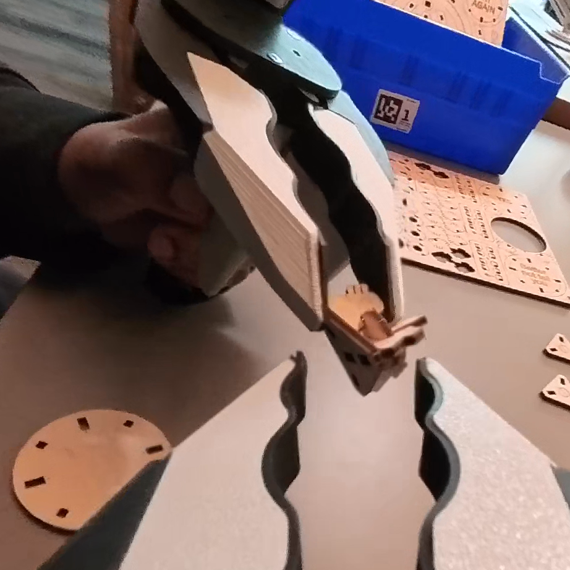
pixel (177, 192) or pixel (303, 347) nearer camera = Pixel (177, 192)
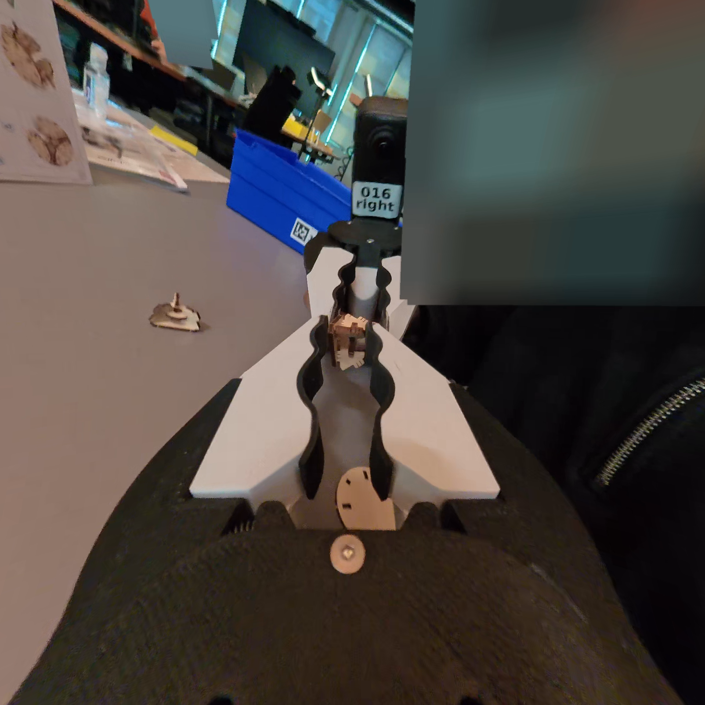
pixel (317, 604) or pixel (22, 351) nearer camera = Pixel (317, 604)
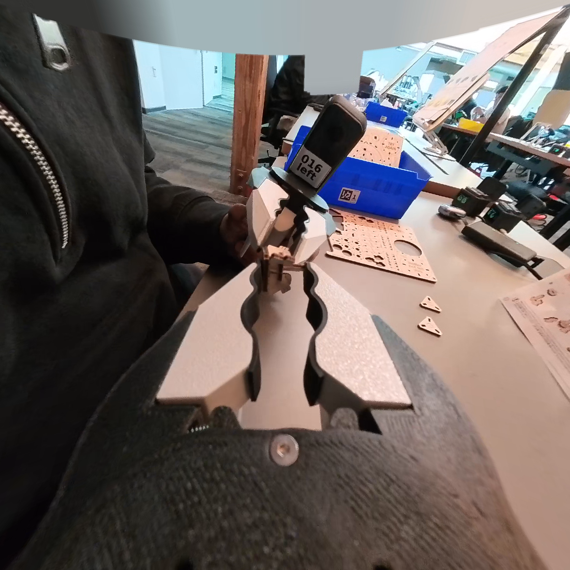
pixel (561, 274) or pixel (421, 507) nearer camera = Pixel (421, 507)
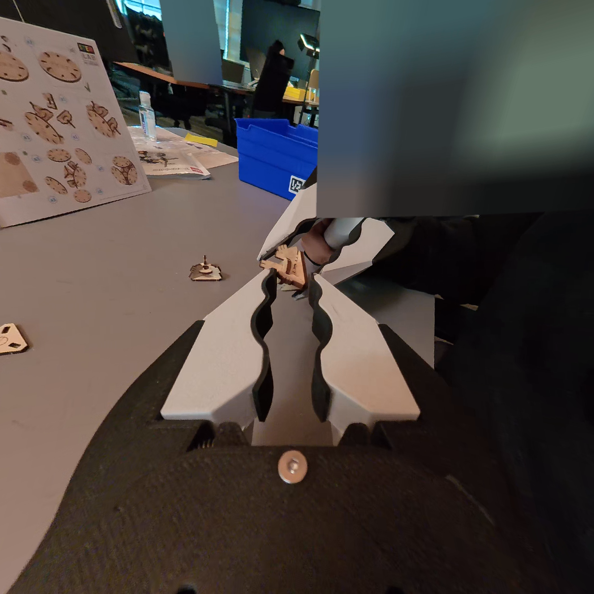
pixel (173, 243) or pixel (196, 349) nearer camera = Pixel (196, 349)
